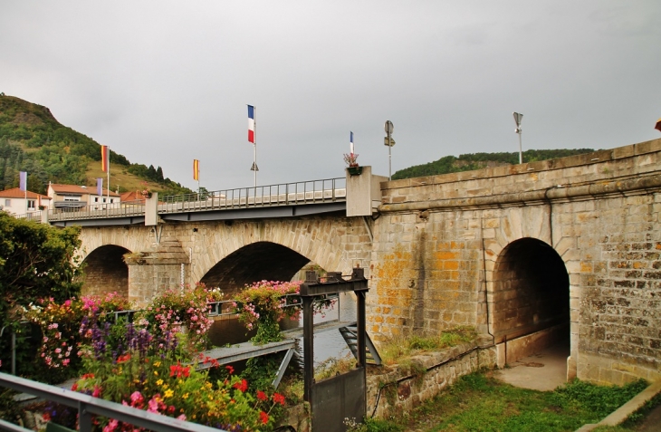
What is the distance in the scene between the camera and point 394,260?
1481 cm

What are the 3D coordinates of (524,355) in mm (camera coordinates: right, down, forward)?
(5058, 3631, 13242)

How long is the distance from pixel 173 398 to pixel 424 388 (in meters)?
6.32

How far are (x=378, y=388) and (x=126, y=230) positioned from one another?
2600 centimetres

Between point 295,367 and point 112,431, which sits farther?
point 295,367

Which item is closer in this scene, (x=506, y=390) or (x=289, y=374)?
(x=506, y=390)

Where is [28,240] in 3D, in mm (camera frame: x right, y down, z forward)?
(-4626, 374, 7789)

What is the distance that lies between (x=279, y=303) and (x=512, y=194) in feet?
20.4

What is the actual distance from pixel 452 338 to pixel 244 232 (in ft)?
41.4

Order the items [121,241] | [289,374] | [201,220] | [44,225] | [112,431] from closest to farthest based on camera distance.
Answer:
[112,431] → [44,225] → [289,374] → [201,220] → [121,241]

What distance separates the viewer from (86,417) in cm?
324

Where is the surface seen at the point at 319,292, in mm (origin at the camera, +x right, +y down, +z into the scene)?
(-170, 1153, 7617)

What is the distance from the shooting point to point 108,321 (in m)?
8.00

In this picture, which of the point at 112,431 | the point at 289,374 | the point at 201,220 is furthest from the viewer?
the point at 201,220

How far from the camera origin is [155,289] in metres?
24.1

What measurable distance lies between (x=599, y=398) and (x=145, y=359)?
8.32 metres

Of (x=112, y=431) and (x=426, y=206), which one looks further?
(x=426, y=206)

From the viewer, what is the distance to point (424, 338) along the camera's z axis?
12.9 metres

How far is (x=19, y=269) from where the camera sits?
7723 millimetres

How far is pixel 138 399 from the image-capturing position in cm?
414

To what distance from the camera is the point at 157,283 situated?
2416cm

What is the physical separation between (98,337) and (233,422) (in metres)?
3.08

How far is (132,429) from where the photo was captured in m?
3.93
